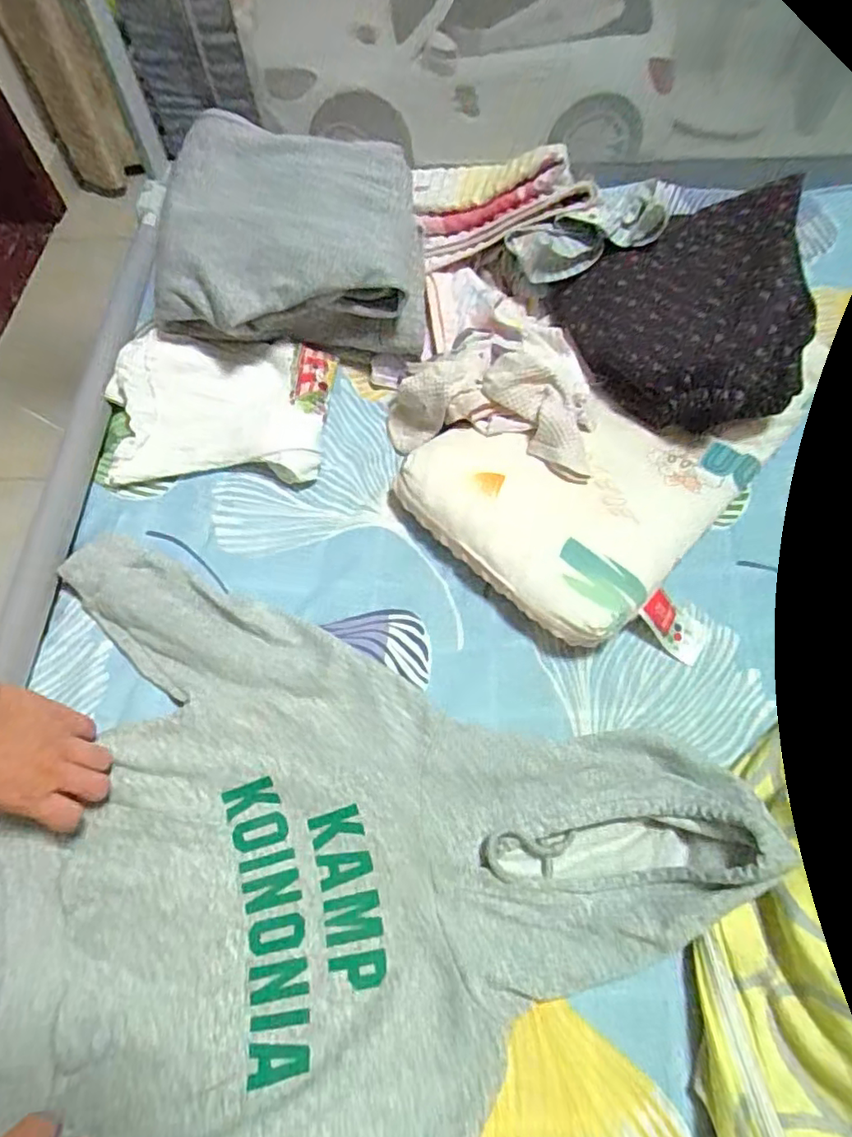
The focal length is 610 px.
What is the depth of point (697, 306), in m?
0.57
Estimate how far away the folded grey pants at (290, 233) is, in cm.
64.1
